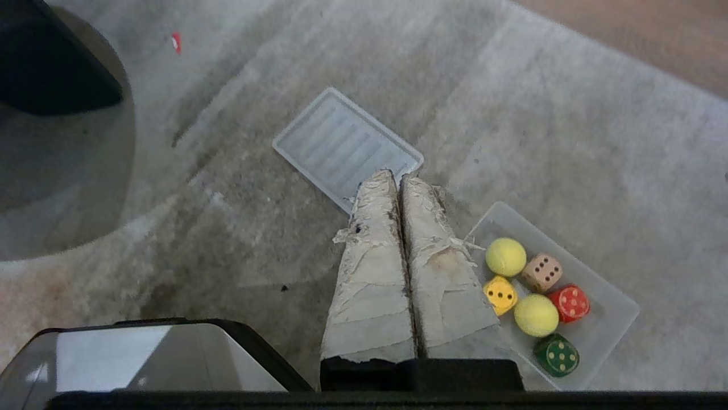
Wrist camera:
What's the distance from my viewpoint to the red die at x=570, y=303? 56.9 centimetres.
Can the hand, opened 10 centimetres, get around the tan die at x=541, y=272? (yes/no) Yes.
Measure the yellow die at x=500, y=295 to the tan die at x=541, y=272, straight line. 7.7 centimetres.
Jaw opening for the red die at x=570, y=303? 5.1 centimetres.
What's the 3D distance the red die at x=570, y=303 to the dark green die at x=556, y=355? 8.3 centimetres.
